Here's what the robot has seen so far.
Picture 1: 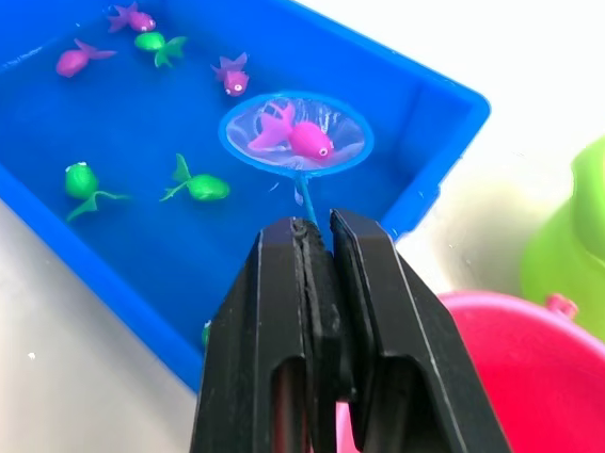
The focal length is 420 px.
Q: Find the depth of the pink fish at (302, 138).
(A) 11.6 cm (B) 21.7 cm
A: (B) 21.7 cm
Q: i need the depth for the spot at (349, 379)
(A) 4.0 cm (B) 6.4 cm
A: (B) 6.4 cm
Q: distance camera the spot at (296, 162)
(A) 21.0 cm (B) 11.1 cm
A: (A) 21.0 cm
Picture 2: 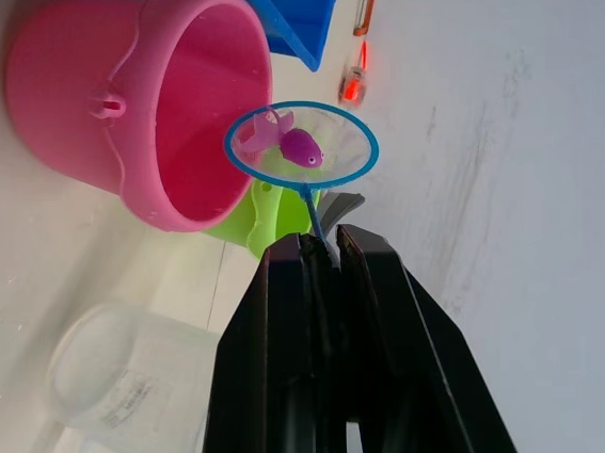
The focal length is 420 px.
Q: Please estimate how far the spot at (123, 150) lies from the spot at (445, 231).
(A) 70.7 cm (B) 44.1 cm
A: (A) 70.7 cm
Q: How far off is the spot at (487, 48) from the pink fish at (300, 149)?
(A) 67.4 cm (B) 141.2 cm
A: (A) 67.4 cm
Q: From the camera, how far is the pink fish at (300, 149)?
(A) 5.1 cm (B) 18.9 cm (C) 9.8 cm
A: (B) 18.9 cm
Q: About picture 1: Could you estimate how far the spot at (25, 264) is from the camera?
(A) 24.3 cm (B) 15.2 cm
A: (A) 24.3 cm
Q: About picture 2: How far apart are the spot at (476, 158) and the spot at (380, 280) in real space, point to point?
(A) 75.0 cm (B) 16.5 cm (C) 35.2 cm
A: (A) 75.0 cm
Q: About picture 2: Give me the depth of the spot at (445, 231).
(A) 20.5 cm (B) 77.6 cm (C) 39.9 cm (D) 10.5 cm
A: (B) 77.6 cm
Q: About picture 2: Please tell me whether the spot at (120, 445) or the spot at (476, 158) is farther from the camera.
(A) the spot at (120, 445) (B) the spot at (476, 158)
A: (B) the spot at (476, 158)
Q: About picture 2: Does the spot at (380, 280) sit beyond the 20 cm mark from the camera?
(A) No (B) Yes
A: (A) No
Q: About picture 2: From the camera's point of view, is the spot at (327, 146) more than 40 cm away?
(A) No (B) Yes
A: (A) No
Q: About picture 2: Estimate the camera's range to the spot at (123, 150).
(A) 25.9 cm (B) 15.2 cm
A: (B) 15.2 cm
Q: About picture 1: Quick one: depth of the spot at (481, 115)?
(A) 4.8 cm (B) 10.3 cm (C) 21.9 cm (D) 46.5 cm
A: (C) 21.9 cm
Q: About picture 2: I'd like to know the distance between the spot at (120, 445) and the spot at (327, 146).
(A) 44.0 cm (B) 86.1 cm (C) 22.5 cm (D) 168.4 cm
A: (C) 22.5 cm
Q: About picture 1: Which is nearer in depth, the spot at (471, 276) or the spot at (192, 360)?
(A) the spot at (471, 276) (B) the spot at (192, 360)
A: (B) the spot at (192, 360)
